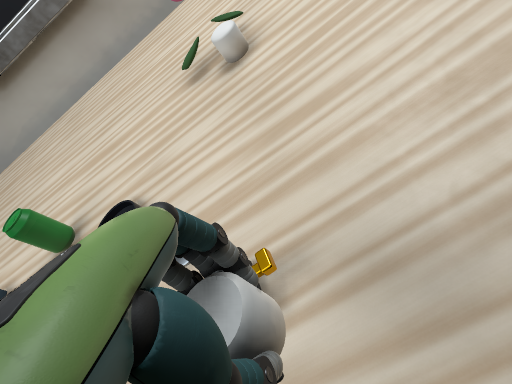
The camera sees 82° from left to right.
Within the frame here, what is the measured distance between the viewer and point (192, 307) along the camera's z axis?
0.098 metres

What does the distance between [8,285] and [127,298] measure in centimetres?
90.5

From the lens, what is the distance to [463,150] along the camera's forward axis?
30.2 cm

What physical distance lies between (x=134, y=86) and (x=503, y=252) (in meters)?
1.072

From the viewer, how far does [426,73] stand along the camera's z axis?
0.376 meters

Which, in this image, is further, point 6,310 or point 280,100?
point 280,100

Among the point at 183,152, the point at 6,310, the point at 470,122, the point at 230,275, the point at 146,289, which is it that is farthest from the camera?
the point at 183,152

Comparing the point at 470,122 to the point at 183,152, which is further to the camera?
the point at 183,152

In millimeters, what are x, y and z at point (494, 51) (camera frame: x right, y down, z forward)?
(277, -163, 340)

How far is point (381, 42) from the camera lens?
0.451 meters

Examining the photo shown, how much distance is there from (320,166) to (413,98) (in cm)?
14.1

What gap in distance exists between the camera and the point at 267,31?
67.7cm

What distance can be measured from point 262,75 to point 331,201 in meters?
0.349

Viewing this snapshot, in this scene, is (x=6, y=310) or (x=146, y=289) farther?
(x=146, y=289)

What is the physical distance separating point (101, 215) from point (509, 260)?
697mm

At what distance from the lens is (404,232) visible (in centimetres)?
29.3

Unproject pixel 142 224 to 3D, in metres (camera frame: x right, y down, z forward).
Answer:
(-0.044, 0.013, 0.113)

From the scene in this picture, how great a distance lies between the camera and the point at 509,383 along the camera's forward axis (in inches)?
8.06

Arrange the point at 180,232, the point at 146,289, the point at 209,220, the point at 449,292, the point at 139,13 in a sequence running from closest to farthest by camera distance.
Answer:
the point at 146,289 < the point at 180,232 < the point at 449,292 < the point at 209,220 < the point at 139,13

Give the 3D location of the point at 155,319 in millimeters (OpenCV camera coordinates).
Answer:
(-30, 38, 88)

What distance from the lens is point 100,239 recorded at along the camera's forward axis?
10.1 centimetres

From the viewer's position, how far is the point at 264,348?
16.1 cm

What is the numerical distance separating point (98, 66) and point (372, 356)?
1654 mm
